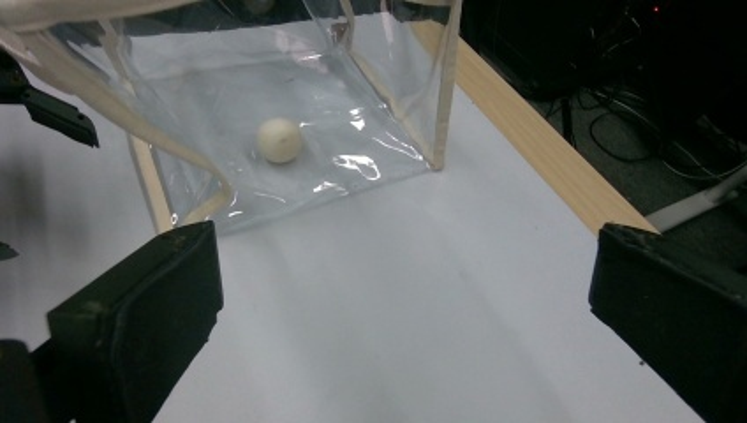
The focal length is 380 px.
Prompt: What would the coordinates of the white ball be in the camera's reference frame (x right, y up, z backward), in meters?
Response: (-0.079, 0.064, -0.324)

